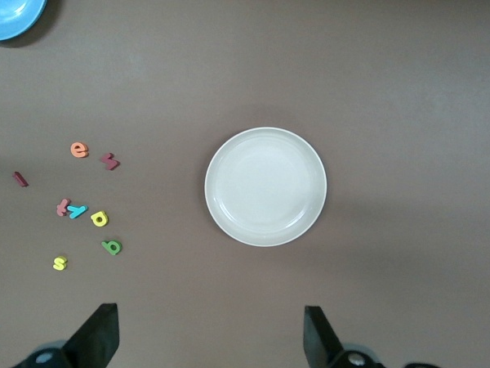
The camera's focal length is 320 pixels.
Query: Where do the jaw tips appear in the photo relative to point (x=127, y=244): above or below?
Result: Below.
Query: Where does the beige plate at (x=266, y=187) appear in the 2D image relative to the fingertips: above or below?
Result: Above.
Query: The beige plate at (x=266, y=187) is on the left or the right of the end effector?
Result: Right.
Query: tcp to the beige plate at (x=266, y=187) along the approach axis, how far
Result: Roughly 37.8cm.
